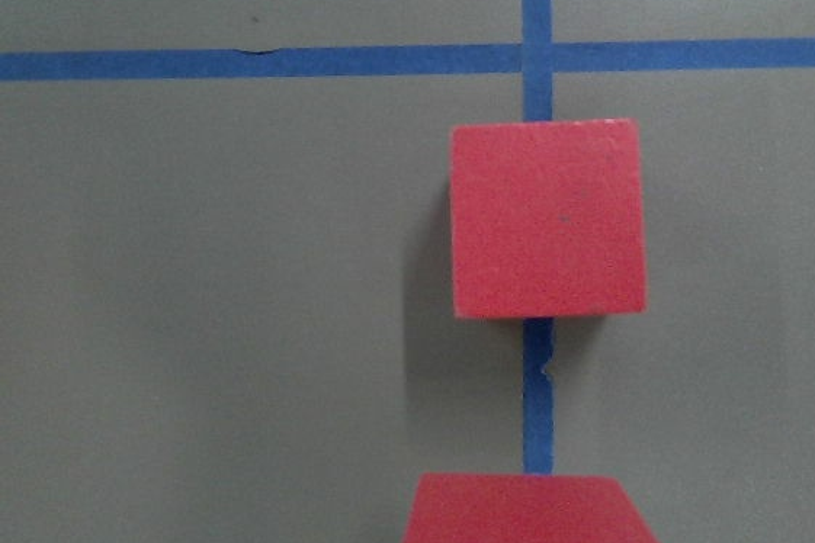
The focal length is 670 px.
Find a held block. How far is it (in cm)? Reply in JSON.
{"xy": [538, 524], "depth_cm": 14.3}
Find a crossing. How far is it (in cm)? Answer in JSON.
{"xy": [535, 57], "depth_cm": 22.7}
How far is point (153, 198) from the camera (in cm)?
23.1
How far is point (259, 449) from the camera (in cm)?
22.4
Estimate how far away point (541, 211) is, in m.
0.175
